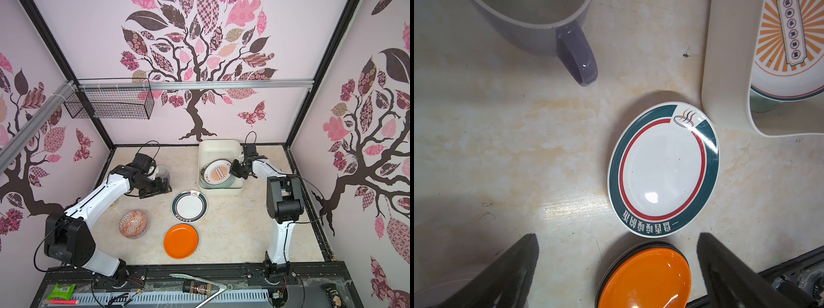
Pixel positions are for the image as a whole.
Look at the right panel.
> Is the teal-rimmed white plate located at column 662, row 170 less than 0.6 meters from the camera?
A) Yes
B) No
A) Yes
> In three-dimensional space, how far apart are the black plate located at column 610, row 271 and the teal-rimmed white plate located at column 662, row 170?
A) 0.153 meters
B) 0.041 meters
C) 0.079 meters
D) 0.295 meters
A) 0.153 meters
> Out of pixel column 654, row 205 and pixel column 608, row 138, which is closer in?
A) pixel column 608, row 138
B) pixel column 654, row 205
A) pixel column 608, row 138
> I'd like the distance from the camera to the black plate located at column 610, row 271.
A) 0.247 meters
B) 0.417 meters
A) 0.247 meters
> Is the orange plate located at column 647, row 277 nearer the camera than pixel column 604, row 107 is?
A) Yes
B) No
B) No
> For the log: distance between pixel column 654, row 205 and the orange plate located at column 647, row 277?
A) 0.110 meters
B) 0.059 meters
A) 0.110 meters
